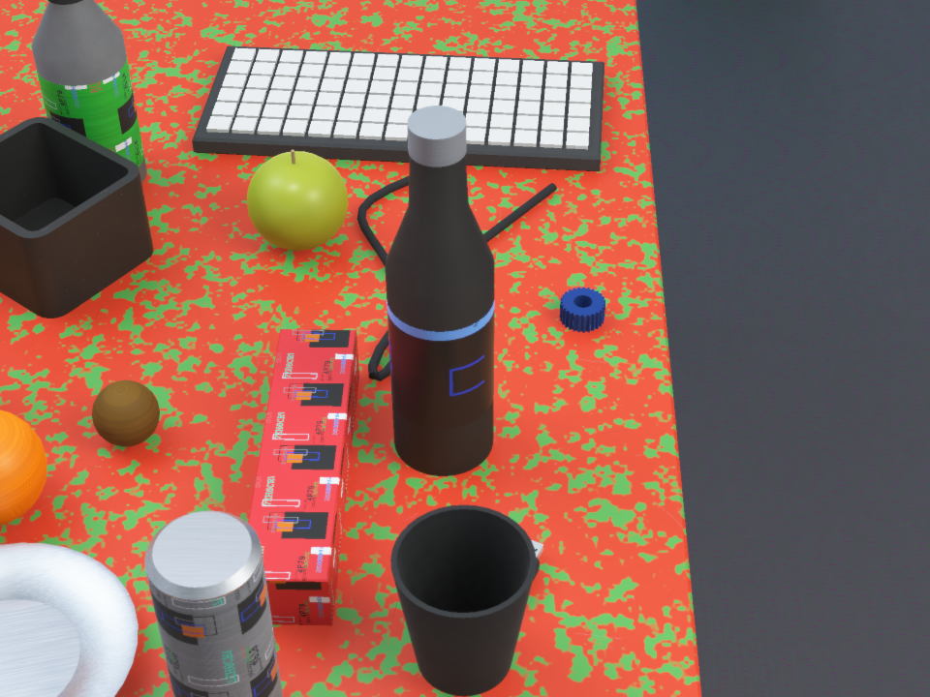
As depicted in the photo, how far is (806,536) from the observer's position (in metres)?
1.863

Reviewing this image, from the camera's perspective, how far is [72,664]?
2.728 ft

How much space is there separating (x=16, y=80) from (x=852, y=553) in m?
1.099

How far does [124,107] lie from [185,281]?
0.135 meters

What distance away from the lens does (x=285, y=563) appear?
83.6 cm

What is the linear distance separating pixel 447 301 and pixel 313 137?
1.191 ft

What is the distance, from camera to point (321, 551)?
2.762ft

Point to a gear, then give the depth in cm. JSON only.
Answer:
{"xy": [582, 309], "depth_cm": 102.1}

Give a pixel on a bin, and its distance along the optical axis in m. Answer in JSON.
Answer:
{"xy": [78, 239], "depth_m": 1.022}

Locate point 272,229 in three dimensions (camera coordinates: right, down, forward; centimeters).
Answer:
(-12.9, -7.9, 105.7)

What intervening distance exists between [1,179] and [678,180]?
4.756ft

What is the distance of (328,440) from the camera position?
0.902 m

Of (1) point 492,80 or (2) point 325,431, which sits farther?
(1) point 492,80

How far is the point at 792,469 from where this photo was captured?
6.371ft

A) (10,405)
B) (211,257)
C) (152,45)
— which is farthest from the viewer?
(152,45)

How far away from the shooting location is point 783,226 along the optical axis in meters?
2.297

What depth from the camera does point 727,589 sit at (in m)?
1.807

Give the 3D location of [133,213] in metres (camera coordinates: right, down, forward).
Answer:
(-0.221, -0.090, 1.052)

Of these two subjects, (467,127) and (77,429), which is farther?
(467,127)
